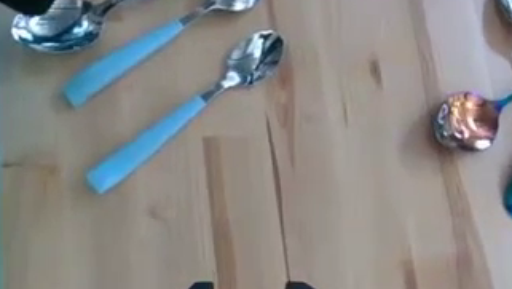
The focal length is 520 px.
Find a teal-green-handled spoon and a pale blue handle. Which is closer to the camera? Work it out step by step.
Teal-green-handled spoon: pixel (466, 115), depth: about 35.2 cm
Pale blue handle: pixel (126, 160), depth: about 31.0 cm
Comparison: 31.0 < 35.2
Closer: pale blue handle
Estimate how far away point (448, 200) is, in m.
0.352
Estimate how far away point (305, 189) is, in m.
0.335
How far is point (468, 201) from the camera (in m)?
0.355
